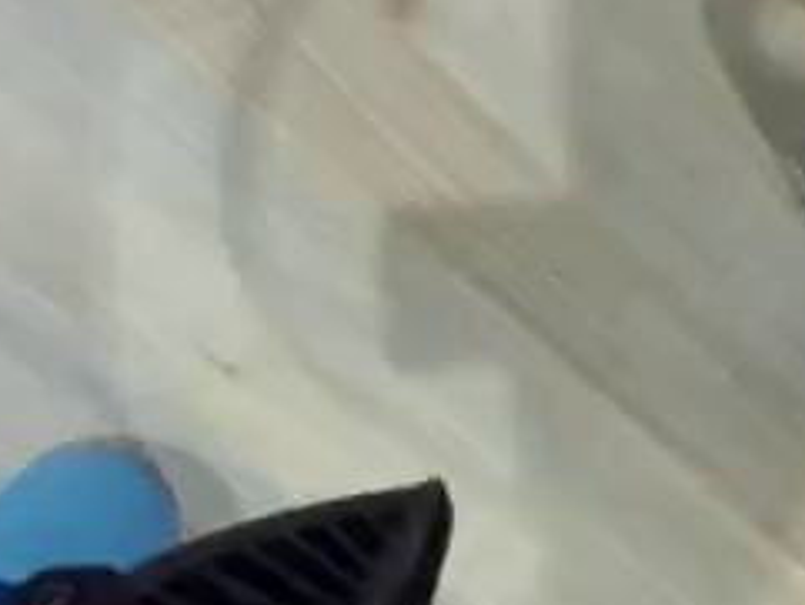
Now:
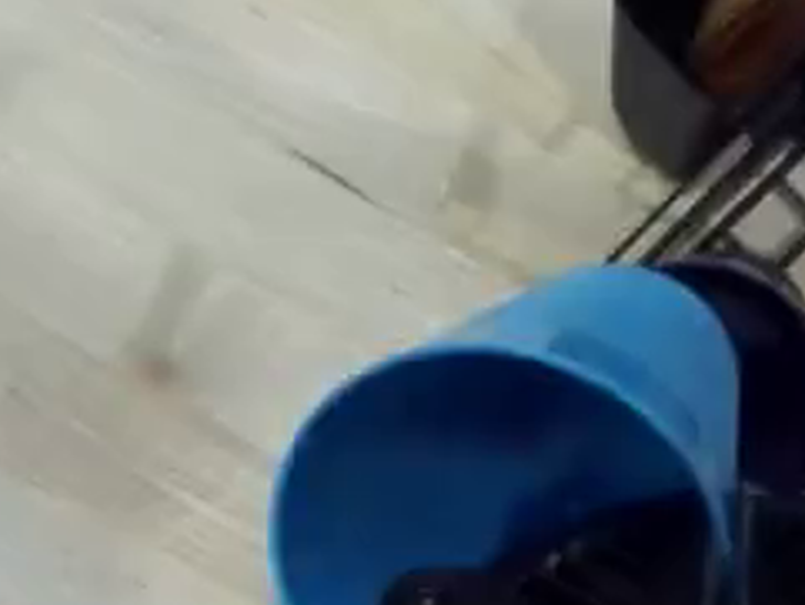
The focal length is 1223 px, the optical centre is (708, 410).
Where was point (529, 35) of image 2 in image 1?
out of view
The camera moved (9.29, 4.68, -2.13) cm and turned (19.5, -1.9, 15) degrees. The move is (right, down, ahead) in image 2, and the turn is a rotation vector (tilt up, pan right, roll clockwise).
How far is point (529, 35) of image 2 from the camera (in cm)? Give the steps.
Same point in image 1: out of view, so can't triangulate
Depth ≈ 44.8 cm
